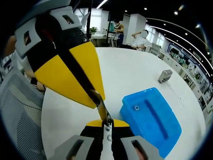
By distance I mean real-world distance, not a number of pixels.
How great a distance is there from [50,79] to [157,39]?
6040mm

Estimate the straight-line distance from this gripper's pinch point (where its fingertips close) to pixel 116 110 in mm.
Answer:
49

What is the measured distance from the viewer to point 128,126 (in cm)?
7.6

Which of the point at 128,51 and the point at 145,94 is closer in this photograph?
the point at 145,94

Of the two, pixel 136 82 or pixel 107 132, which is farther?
pixel 136 82

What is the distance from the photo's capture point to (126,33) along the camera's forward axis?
118.91 inches

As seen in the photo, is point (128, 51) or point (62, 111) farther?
point (128, 51)

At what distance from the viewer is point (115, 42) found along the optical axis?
1835 mm

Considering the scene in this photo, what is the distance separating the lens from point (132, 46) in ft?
5.346

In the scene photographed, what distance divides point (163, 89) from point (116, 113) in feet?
0.877

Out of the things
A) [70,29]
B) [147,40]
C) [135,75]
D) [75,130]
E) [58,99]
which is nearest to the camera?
[70,29]

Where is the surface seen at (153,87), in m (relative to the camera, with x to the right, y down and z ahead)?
(0.130, 0.009, 0.168)

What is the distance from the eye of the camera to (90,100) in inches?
1.88

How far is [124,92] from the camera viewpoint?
0.217m

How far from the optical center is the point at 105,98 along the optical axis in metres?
0.195

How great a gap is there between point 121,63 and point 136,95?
262mm

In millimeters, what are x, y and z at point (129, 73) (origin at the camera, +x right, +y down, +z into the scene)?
(99, -49, 301)

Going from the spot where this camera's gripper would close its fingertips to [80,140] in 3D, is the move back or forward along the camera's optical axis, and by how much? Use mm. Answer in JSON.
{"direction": "back", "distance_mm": 79}

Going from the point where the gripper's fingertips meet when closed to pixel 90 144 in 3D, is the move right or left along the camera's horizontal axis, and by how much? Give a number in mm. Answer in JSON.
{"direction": "left", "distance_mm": 19}

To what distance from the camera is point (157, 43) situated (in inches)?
141.41

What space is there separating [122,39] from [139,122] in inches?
88.55

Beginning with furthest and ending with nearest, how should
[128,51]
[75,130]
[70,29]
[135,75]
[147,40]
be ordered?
[147,40], [128,51], [135,75], [75,130], [70,29]

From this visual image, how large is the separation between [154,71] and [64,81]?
0.474 metres

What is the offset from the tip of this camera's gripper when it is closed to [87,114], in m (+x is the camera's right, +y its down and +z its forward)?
(-0.051, 0.010, 0.026)

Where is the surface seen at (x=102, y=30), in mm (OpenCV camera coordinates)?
(-300, -3033, 3038)

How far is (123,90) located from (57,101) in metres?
0.207

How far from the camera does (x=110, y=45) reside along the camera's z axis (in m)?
1.929
